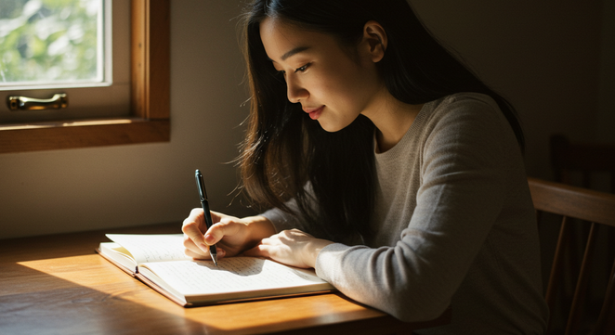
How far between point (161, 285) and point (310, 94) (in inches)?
18.0

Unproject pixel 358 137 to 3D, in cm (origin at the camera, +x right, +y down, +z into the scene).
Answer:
(11, -7, 153)

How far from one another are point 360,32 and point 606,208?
65cm

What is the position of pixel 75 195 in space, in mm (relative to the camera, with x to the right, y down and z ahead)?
(-557, 67, 1615)

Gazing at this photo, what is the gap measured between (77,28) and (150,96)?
0.80 ft

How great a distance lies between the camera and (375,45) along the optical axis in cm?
128

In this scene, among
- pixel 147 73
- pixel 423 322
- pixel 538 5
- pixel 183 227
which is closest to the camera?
pixel 423 322

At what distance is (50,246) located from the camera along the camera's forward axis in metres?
1.48

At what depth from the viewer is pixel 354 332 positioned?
1.02m

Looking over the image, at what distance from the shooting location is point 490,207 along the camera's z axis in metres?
1.09

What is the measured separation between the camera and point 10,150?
59.0 inches

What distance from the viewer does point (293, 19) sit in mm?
1259

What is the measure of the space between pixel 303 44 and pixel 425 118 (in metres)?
0.27

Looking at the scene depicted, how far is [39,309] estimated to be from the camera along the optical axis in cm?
106

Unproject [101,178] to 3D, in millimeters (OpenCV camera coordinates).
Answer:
(-502, 27, 1640)

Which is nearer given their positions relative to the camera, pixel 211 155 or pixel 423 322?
pixel 423 322

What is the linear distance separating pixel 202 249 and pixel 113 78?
612 mm

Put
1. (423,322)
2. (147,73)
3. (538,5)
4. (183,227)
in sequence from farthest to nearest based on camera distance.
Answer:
(538,5)
(147,73)
(183,227)
(423,322)

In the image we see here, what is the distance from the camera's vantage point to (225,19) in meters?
1.73

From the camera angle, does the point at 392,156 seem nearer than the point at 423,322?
No

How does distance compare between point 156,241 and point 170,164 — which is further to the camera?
point 170,164

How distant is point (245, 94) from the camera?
1801 mm

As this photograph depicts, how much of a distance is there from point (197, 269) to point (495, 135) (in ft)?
1.91
